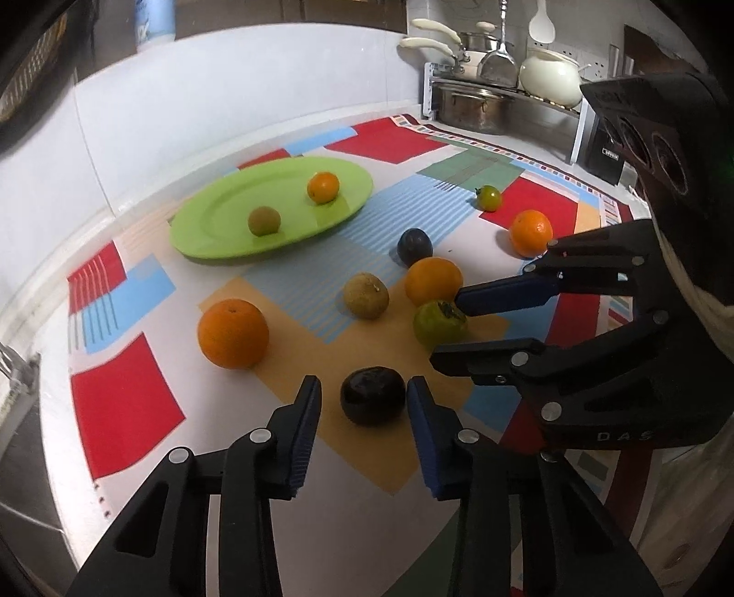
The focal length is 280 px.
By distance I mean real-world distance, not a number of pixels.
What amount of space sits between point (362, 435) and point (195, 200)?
311mm

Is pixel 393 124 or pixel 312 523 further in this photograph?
pixel 393 124

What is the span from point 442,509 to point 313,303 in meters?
0.14

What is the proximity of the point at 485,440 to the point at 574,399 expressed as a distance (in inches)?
1.21

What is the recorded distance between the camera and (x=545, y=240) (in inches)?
7.30

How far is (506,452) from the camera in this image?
0.07m

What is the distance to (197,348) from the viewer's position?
0.16 m

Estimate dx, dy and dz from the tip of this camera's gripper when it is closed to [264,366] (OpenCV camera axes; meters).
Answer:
(-0.056, -0.004, 0.020)

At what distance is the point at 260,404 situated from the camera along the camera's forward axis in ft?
0.44

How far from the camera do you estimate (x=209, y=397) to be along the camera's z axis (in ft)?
0.45

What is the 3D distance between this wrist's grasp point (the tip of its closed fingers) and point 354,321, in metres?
0.05

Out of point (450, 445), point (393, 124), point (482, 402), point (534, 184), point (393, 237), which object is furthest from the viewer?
point (393, 124)

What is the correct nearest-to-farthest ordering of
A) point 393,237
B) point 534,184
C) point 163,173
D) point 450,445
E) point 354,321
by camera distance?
point 450,445 < point 354,321 < point 393,237 < point 163,173 < point 534,184

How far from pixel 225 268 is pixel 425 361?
0.563 feet

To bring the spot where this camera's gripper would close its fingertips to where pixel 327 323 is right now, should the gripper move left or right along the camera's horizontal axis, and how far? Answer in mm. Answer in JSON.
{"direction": "left", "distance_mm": 22}

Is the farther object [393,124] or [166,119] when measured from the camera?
[393,124]

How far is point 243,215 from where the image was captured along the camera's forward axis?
0.26 meters

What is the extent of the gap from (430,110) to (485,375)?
28.65 inches

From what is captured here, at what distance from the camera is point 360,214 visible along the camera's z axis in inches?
10.01

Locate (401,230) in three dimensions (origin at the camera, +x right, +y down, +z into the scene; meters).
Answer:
(0.032, -0.069, 0.233)

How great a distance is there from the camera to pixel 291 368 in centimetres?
14.9

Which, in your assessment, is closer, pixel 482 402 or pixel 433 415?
pixel 433 415

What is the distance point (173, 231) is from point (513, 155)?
0.55 metres

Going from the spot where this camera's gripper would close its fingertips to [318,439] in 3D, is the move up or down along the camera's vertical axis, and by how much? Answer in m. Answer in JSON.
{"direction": "down", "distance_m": 0.026}

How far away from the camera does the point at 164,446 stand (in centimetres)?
11.4

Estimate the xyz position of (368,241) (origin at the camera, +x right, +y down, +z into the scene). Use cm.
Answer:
(0.4, -5.7, 22.4)

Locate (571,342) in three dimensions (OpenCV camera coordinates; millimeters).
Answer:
(139, 20, 151)
